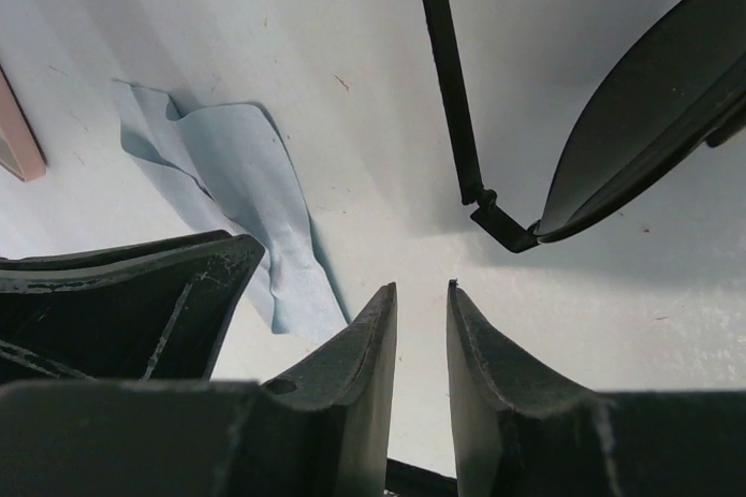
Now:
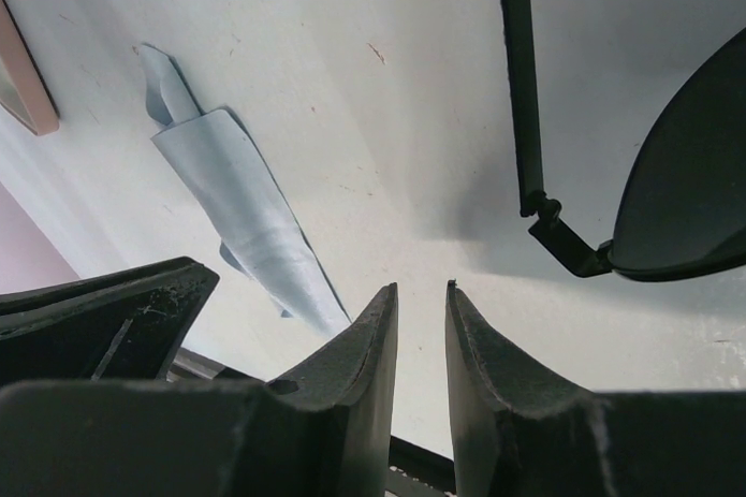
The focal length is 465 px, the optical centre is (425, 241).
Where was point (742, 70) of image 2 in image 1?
[631, 74]
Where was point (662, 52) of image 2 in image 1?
[575, 65]
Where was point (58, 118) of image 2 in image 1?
[45, 164]
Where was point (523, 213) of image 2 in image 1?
[464, 201]
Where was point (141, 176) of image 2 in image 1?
[127, 215]
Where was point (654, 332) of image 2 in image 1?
[604, 316]
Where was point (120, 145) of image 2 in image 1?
[107, 186]
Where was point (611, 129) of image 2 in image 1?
[544, 134]
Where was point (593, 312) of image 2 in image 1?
[550, 304]
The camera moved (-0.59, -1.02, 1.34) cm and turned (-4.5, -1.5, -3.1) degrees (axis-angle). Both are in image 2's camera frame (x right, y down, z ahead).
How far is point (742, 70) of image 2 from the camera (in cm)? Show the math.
Match in image 1: (631, 74)
Lens distortion: small
With the camera's turn undone = (631, 74) rotated by (4.5, 1.5, 3.1) degrees = (663, 41)
Disparity in x = 663 - 742 = -79 px
Pixels from centre = 663 - 425 = 238 px
Depth = (focal length * move right - pixels from centre * move ahead) / disparity = (465 * (-0.59) - 238 * 1.34) / (-79) = (-274.35 - 318.92) / (-79) = -593.27 / (-79) = 7.5 cm
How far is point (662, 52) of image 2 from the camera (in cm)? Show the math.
Match in image 1: (575, 65)
Lens distortion: small
With the camera's turn undone = (575, 65) rotated by (4.5, 1.5, 3.1) degrees = (605, 29)
Disparity in x = 605 - 662 = -57 px
Pixels from centre = 605 - 425 = 180 px
Depth = (focal length * move right - pixels from centre * move ahead) / disparity = (465 * (-0.59) - 180 * 1.34) / (-57) = (-274.35 - 241.2) / (-57) = -515.55 / (-57) = 9.0 cm
